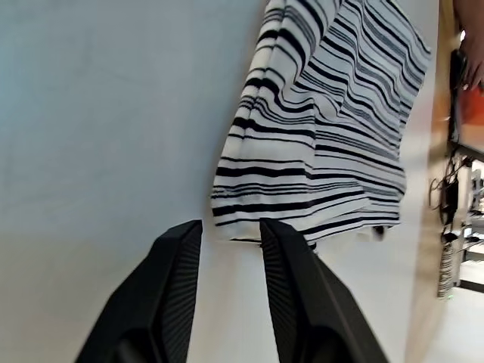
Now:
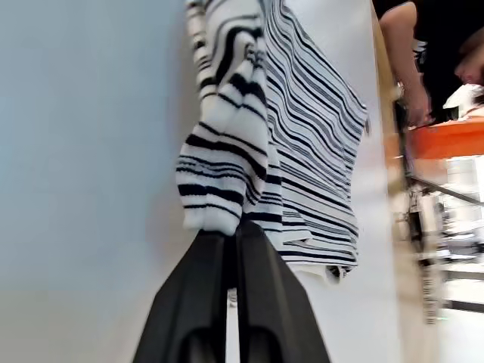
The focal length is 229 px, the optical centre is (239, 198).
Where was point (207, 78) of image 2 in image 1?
moved
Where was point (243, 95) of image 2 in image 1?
moved
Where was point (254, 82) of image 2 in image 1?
moved
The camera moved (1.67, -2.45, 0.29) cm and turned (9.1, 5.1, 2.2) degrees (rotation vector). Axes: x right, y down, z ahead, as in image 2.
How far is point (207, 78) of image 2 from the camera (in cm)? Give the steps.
Same point in image 1: it moved, so can't triangulate
Depth ≈ 9.3 cm
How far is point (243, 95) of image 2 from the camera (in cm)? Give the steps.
Same point in image 1: it moved, so can't triangulate
Depth ≈ 8.5 cm
